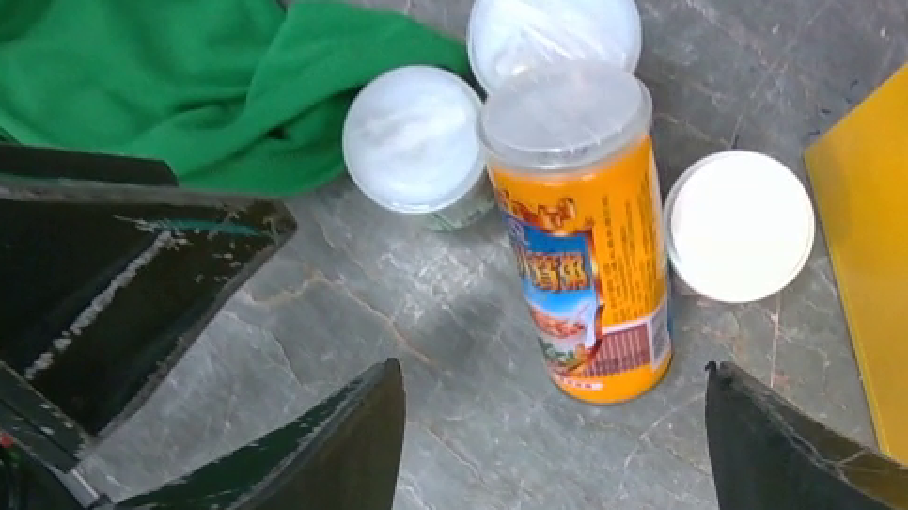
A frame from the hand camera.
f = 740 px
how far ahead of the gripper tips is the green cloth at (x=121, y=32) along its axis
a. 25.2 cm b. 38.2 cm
a
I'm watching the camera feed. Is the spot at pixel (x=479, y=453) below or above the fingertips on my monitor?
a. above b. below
b
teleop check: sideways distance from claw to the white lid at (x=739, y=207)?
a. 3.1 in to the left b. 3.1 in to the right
b
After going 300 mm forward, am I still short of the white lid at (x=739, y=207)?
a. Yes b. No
b
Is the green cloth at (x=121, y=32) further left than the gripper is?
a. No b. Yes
b
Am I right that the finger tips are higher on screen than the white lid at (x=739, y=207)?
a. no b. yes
a
